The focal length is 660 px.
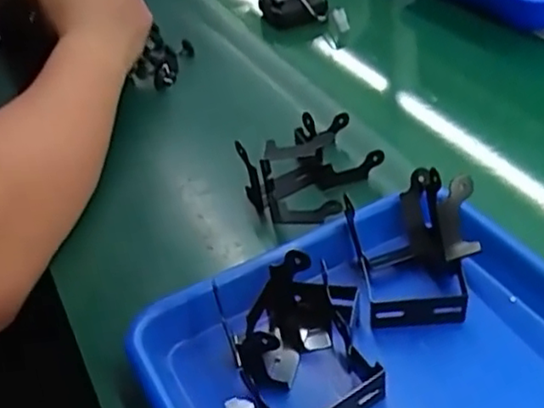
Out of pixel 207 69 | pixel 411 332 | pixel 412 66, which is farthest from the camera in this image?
pixel 412 66

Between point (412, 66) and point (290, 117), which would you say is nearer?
point (290, 117)

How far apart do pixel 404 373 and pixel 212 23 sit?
0.709 m

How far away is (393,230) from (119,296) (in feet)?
0.668

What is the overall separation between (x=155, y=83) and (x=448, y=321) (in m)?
0.434

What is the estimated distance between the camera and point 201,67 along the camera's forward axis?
0.765m

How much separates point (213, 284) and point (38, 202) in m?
0.146

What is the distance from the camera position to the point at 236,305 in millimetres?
431

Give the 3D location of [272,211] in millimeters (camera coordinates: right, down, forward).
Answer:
(1, 6, 520)

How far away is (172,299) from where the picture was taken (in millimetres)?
419

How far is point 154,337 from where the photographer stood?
0.410 meters

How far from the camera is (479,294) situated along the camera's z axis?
1.354 feet

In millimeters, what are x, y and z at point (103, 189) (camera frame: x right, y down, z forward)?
(-146, -12, 586)

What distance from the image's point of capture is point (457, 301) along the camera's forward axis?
1.296 feet

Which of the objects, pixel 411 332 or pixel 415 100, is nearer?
pixel 411 332

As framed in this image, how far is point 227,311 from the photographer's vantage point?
43.1cm

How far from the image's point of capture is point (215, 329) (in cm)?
42.7

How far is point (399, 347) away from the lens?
40.8 cm

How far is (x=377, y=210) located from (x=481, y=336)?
0.373 ft

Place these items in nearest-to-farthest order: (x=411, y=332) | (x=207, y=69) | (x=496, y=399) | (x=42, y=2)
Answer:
(x=496, y=399)
(x=411, y=332)
(x=42, y=2)
(x=207, y=69)

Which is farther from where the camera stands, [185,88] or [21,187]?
[185,88]

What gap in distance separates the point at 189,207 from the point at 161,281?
0.248 feet

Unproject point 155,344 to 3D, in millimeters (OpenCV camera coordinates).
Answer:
(-71, 86, 411)
